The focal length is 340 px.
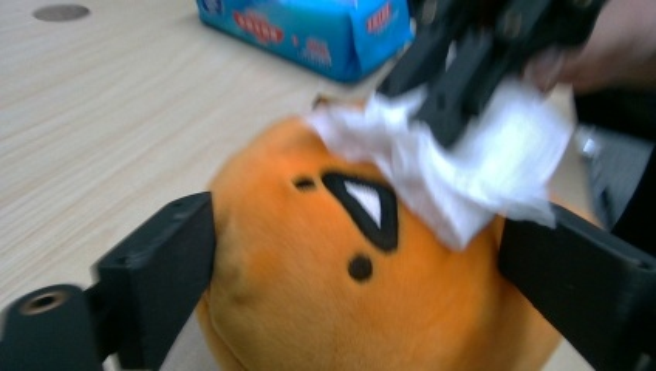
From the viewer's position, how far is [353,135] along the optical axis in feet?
0.344

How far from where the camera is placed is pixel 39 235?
0.172 m

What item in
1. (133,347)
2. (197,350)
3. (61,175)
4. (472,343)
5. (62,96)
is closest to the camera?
(133,347)

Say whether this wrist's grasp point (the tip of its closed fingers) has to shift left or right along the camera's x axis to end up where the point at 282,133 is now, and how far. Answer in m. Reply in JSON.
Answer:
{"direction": "left", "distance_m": 0.023}

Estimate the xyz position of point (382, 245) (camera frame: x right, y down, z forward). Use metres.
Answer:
(0.013, 0.014, 0.080)

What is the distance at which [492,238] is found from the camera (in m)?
0.092

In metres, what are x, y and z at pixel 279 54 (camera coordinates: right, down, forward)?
(-0.048, -0.128, 0.327)

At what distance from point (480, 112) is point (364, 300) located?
6.9 centimetres

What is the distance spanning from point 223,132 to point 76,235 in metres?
0.111

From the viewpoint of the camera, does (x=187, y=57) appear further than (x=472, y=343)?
Yes

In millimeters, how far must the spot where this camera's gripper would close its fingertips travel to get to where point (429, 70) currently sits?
54

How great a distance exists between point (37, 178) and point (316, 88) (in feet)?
0.687

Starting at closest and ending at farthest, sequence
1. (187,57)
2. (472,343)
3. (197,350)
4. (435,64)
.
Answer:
(472,343)
(435,64)
(197,350)
(187,57)

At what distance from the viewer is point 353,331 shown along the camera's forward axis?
7.6 cm

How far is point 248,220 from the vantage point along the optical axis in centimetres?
8.6

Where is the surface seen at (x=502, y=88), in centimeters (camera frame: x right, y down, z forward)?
(5.9, -3.3, 11.3)

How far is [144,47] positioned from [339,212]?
32.8 cm

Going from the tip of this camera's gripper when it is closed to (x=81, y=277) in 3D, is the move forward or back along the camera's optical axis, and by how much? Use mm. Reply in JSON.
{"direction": "forward", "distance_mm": 46}

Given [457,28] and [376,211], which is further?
[457,28]

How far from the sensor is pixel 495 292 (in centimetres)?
9.0

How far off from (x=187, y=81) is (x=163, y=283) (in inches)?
10.30

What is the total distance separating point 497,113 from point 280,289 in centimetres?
8.8

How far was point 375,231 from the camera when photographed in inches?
3.18

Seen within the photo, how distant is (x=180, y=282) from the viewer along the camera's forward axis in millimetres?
72

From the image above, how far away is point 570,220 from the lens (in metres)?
0.073

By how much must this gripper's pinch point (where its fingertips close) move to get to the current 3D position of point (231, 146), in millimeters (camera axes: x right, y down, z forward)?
(-77, -35, 122)

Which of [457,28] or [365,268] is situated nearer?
[365,268]
